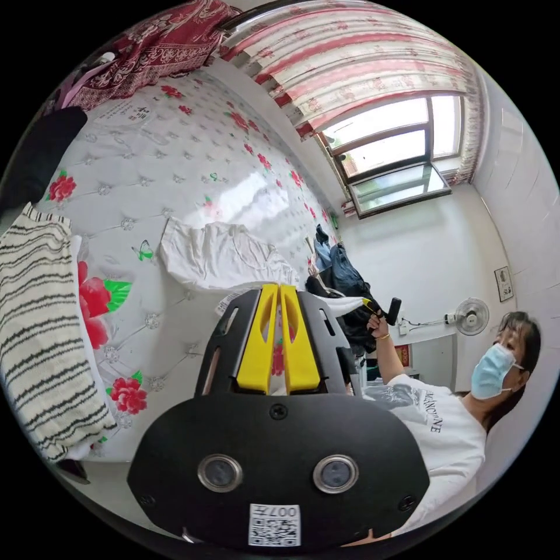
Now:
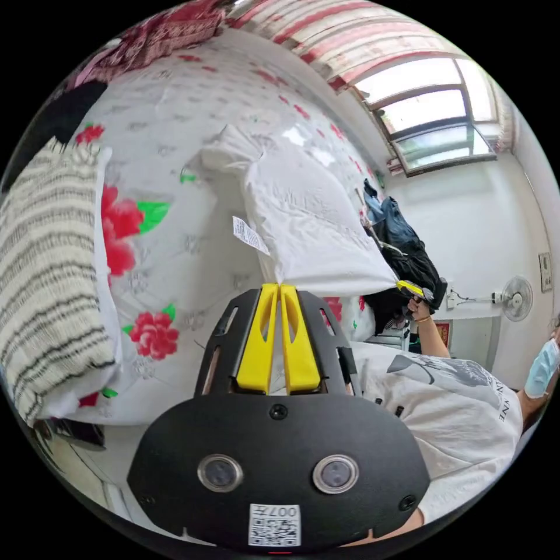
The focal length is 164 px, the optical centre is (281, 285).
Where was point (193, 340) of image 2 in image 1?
[157, 398]
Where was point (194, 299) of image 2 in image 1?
[156, 366]
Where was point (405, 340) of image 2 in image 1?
[362, 369]
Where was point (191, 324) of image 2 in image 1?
[155, 386]
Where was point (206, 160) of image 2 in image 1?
[162, 235]
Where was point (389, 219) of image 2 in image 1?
[336, 265]
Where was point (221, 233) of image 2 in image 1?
[175, 308]
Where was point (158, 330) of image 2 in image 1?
[130, 392]
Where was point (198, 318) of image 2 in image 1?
[159, 382]
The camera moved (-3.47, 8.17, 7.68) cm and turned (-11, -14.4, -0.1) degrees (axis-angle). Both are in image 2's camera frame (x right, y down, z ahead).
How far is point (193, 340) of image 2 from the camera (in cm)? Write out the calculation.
In image 1: (157, 398)
Lens distortion: too large to triangulate
Estimated depth ≈ 22.9 cm
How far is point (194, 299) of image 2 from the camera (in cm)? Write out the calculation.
In image 1: (156, 366)
Lens distortion: too large to triangulate
Estimated depth ≈ 24.1 cm
